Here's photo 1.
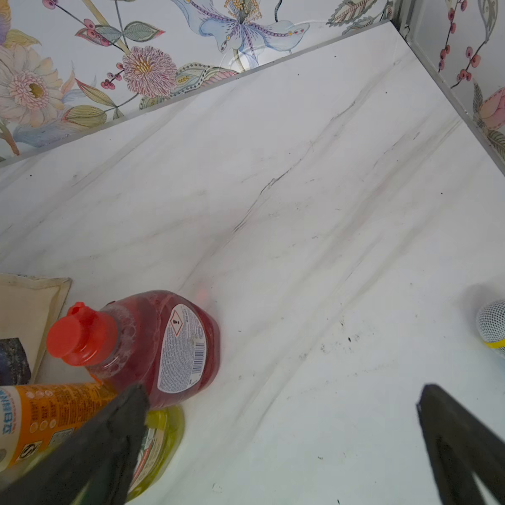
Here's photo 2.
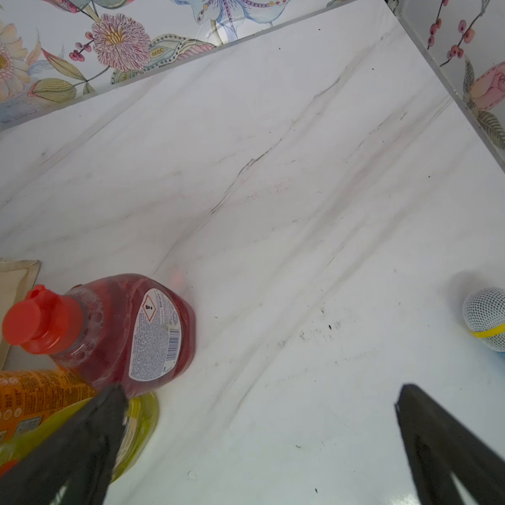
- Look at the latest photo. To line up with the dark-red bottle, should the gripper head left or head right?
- Left.
